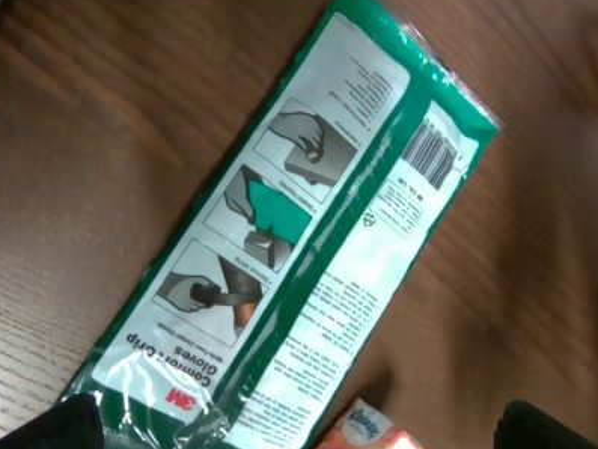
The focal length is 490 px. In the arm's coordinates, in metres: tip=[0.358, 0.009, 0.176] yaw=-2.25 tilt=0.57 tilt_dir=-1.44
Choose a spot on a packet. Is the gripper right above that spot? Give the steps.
Packet: pixel (226, 350)
Where the gripper would land: (165, 299)
Gap right in the picture ≈ 0.032 m
Gap up in the picture ≈ -0.029 m
Picture right, in the arm's axes = (cos(yaw), sin(yaw)) = (cos(-2.25), sin(-2.25)) = (-0.628, -0.778)
Picture up, in the arm's axes = (-sin(yaw), cos(yaw)) = (0.778, -0.628)
Move = gap right * picture right + gap up * picture up = 0.032 * (-0.628, -0.778) + (-0.029) * (0.778, -0.628) = (-0.043, -0.007) m
Target = tip + move = (0.358, 0.009) + (-0.043, -0.007) = (0.315, 0.002) m
Length of the move = sqrt((-0.043)^2 + (-0.007)^2) = 0.044 m
Lined up (within 0.02 m)? 0.044 >= 0.02, so no
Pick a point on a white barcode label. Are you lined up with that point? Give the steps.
White barcode label: pixel (430, 154)
Where the gripper would land: (165, 299)
Gap right in the picture ≈ 0.160 m
Gap up in the picture ≈ 0.085 m
Picture right, in the arm's axes = (cos(yaw), sin(yaw)) = (cos(-2.25), sin(-2.25)) = (-0.628, -0.778)
Picture up, in the arm's axes = (-sin(yaw), cos(yaw)) = (0.778, -0.628)
Move = gap right * picture right + gap up * picture up = 0.160 * (-0.628, -0.778) + 0.085 * (0.778, -0.628) = (-0.034, -0.178) m
Target = tip + move = (0.358, 0.009) + (-0.034, -0.178) = (0.324, -0.169) m
Length of the move = sqrt((-0.034)^2 + (-0.178)^2) = 0.181 m
Lined up (within 0.02 m)? 0.181 >= 0.02, so no
